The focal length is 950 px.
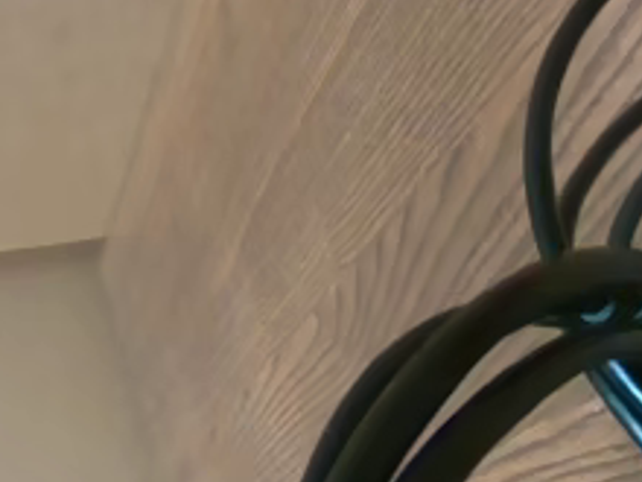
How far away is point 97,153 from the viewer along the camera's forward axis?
2.721 ft

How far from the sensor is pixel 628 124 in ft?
1.01

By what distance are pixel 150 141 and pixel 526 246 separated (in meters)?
0.48

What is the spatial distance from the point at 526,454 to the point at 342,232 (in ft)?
0.55

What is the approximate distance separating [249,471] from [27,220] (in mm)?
349

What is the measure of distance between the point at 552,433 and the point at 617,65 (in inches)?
5.83

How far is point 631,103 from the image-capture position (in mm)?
315

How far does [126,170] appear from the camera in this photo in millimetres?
871

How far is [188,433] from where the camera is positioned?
2.763 feet

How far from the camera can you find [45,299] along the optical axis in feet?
3.26

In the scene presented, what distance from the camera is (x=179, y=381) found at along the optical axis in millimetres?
843

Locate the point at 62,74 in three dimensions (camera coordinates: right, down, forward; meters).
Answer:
(-0.193, -0.123, 0.709)

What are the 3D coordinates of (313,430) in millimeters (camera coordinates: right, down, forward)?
(-5, 120, 590)

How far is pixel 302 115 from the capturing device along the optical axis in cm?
53.5

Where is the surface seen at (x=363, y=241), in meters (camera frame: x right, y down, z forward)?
(0.021, 0.001, 0.495)

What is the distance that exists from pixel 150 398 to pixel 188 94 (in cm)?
36.9

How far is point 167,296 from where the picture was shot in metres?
0.83
